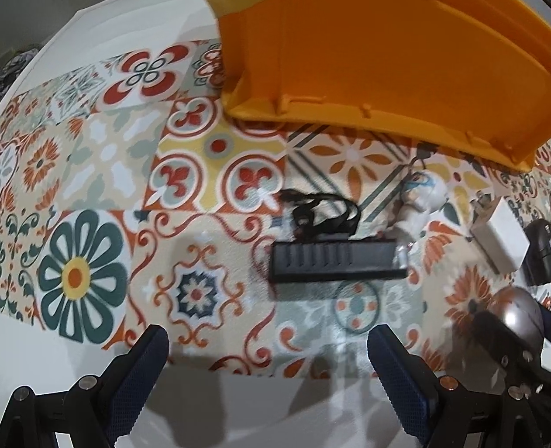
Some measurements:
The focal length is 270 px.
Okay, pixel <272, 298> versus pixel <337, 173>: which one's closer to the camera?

pixel <272, 298>

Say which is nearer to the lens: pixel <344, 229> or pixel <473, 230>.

pixel <344, 229>

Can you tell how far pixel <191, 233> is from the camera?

about 15.6 centimetres

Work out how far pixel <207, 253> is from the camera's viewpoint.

about 15.2 centimetres

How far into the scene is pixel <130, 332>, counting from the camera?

about 13.5 centimetres

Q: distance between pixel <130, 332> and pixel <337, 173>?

about 16.5 centimetres

